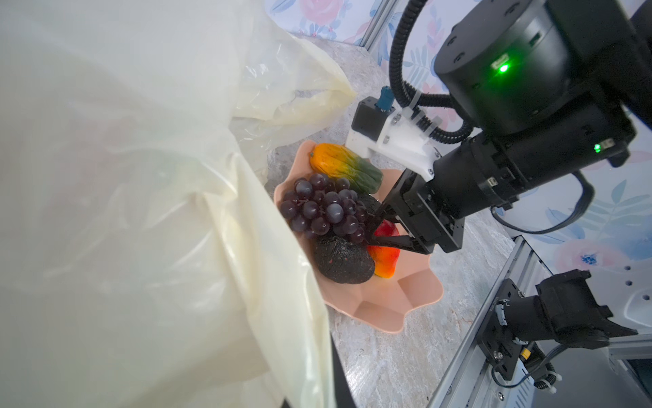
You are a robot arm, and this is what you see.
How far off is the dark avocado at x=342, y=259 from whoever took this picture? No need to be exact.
0.25 meters
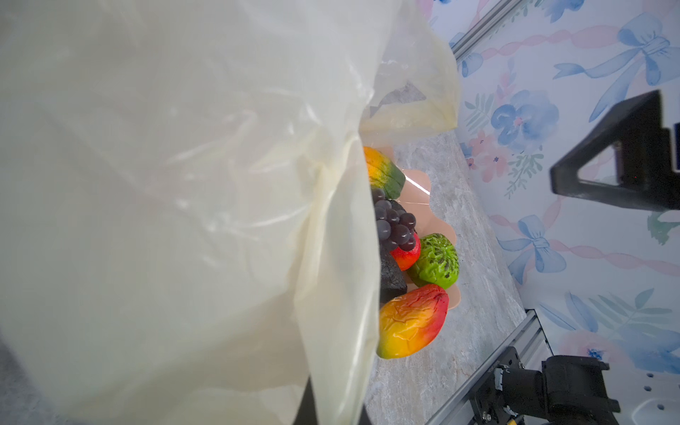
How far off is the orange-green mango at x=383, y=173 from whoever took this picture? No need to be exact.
0.30 meters
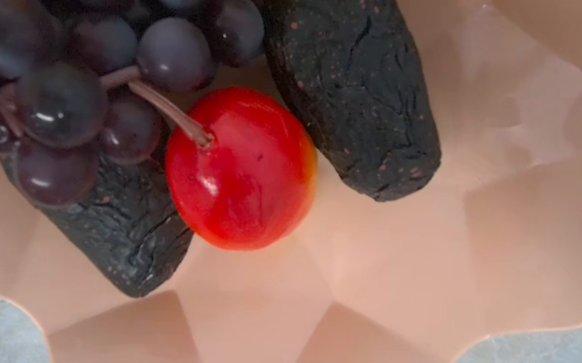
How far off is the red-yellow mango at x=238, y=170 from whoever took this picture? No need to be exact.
0.13 meters
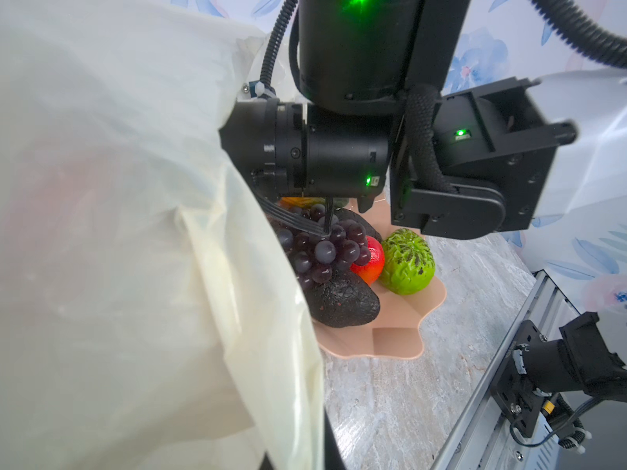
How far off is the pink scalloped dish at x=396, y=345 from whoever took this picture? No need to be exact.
0.28 meters
